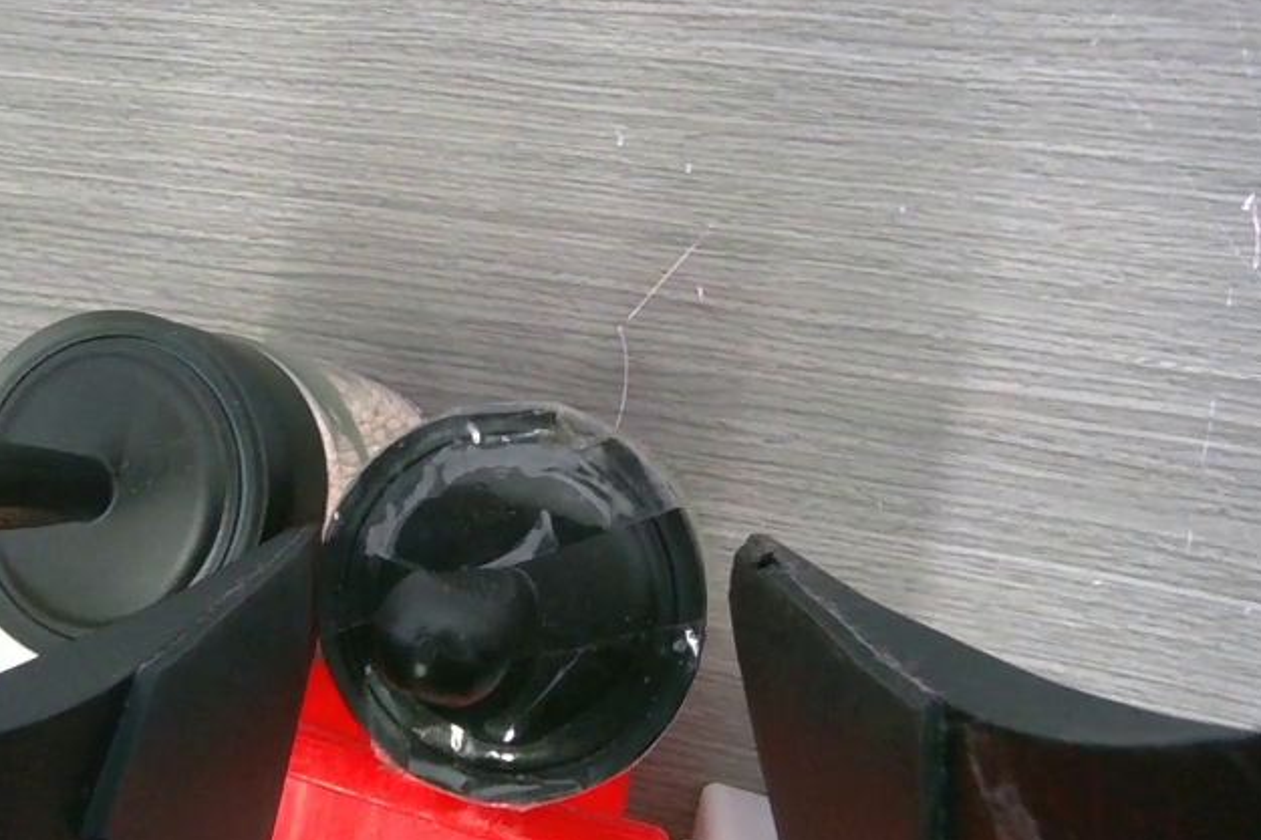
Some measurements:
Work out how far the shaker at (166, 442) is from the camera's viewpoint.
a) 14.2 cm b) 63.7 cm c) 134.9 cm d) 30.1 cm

a) 14.2 cm

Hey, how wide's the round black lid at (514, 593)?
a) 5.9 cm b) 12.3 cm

a) 5.9 cm

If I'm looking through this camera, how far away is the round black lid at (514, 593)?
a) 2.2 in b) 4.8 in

b) 4.8 in

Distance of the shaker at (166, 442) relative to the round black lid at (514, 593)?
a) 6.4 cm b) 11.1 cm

a) 6.4 cm

